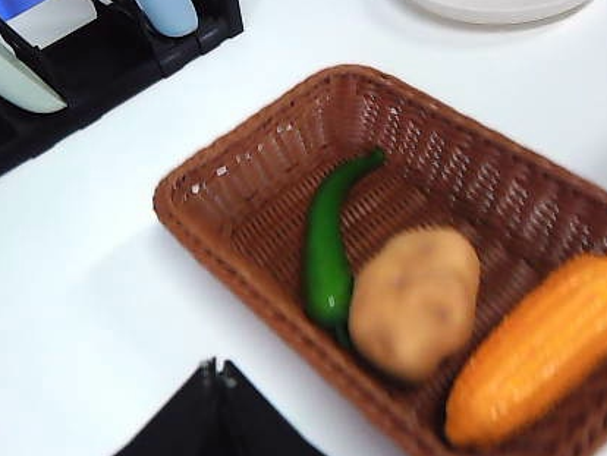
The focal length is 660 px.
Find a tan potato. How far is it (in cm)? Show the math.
Location: (414, 302)
Opposite edges: (367, 356), (471, 245)
Size in the image = √((471 - 367)² + (356 - 245)²) = 152 px
Physical size ≈ 8.4 cm
Distance = focal length × physical size / size in the image = 660 × 8.4 / 152 = 36.5 cm
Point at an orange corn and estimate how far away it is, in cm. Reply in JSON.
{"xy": [576, 317], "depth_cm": 33.7}
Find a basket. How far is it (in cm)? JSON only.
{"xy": [233, 204], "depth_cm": 47.7}
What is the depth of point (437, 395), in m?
0.373
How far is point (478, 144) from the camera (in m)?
0.425
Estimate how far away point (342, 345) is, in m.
0.381
